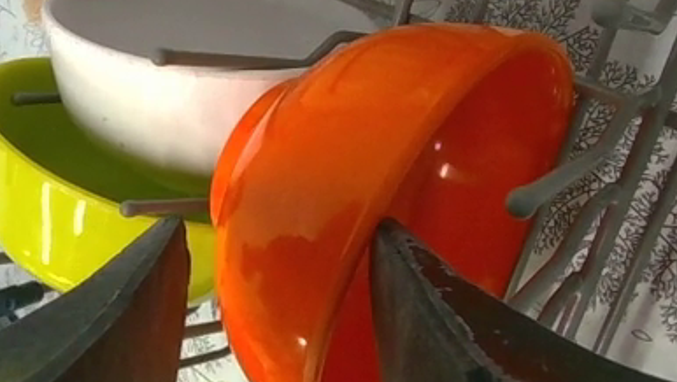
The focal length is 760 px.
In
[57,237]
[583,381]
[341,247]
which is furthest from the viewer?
[57,237]

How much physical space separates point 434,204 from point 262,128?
7.2 cm

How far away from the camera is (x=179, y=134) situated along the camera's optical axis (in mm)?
210

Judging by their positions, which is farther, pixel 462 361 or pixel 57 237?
pixel 57 237

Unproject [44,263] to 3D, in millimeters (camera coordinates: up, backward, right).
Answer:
(-22, -222, -88)

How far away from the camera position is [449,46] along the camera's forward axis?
155 millimetres

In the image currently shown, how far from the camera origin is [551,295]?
25.3 cm

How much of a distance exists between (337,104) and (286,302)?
0.129 ft

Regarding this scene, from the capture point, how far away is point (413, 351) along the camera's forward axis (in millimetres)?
98

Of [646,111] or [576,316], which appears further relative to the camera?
[576,316]

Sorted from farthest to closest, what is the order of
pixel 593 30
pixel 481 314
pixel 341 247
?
pixel 593 30 > pixel 341 247 > pixel 481 314

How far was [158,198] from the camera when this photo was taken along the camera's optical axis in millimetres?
213

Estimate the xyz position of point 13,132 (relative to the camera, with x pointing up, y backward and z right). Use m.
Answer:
(0.017, -0.214, -0.095)

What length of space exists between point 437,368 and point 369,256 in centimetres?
5.5

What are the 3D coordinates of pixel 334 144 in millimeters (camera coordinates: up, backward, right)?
(9, -144, -1)

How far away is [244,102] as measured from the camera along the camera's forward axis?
206 millimetres

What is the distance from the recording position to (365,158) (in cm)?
13.9

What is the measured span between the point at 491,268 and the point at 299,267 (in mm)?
107

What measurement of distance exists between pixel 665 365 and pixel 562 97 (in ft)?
0.298

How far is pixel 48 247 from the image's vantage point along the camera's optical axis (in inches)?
8.54

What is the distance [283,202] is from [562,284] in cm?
13.4

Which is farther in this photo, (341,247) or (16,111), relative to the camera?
(16,111)

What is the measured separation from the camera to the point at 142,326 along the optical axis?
0.101 meters
